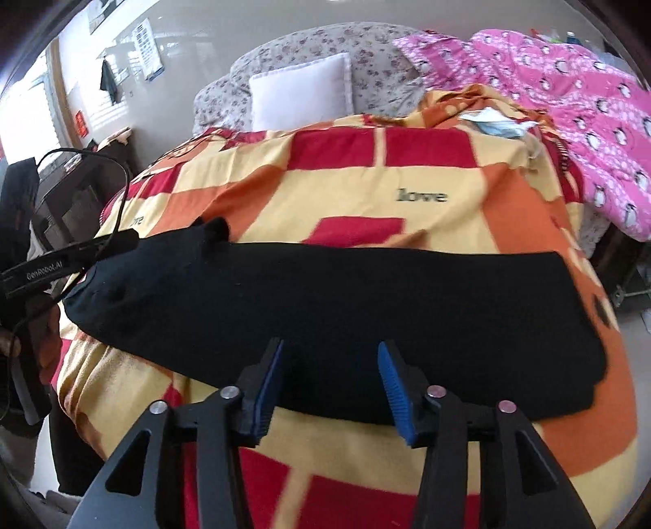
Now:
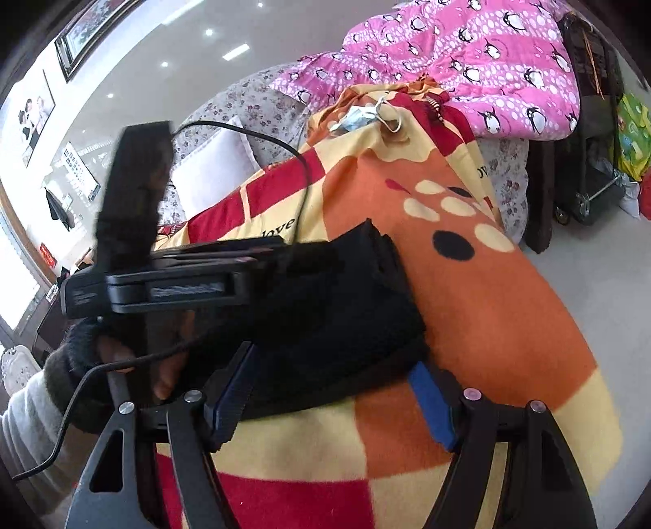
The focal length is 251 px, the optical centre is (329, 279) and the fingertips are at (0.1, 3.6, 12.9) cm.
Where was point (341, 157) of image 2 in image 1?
[499, 160]
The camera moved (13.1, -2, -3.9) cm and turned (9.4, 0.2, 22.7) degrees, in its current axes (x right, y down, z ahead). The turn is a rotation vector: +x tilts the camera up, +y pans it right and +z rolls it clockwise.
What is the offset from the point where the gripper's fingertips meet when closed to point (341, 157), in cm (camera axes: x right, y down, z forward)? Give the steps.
In image 1: (499, 160)
Lens distortion: too large to triangulate
Depth by eye ≈ 30.5 cm
Right of the camera ≈ 1.5 cm
Down from the camera ≈ -16.2 cm
Offset = (right, down, depth) - fingertips = (1.5, -16.2, 30.5) - (0.1, 3.6, 12.9) = (1.4, -19.8, 17.6) cm
Would closing now pinch that exact spot? no
